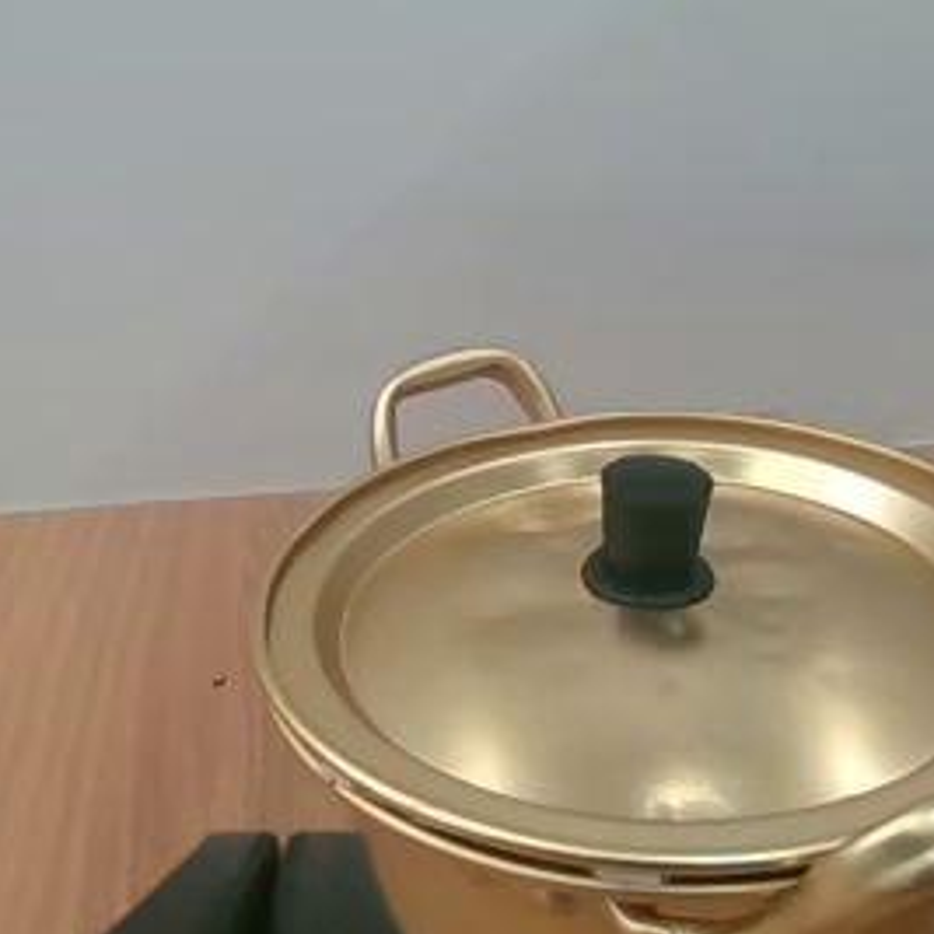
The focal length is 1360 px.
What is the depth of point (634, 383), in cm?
48.6
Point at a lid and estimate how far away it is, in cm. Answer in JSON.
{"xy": [669, 634], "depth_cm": 26.8}
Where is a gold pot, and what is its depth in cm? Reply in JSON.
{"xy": [687, 771], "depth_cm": 23.7}
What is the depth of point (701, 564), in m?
0.285
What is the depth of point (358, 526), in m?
0.319
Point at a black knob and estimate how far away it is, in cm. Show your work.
Location: (652, 533)
Edges: (647, 456), (647, 610)
Size in the image = 610 − 456 = 154 px
Actual size ≈ 3.2 cm
Distance from the camera = focal length × actual size / size in the image = 1360 × 3.2 / 154 = 28.3 cm
